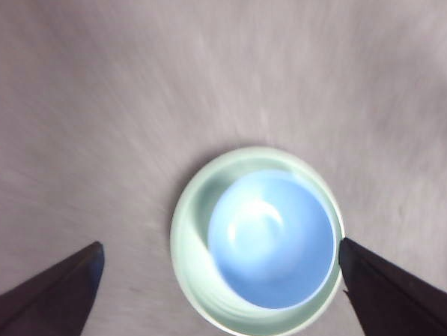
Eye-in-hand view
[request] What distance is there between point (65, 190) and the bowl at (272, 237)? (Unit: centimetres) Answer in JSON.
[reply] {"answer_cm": 23.5}
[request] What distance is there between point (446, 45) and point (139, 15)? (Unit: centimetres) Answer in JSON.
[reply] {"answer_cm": 43.7}
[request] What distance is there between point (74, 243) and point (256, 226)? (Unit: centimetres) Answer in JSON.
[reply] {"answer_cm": 19.9}
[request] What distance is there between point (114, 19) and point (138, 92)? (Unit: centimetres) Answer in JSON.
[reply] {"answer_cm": 9.1}
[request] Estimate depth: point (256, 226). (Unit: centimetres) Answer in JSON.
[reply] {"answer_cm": 39.7}
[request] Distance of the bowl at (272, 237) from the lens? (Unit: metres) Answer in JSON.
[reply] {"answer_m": 0.398}
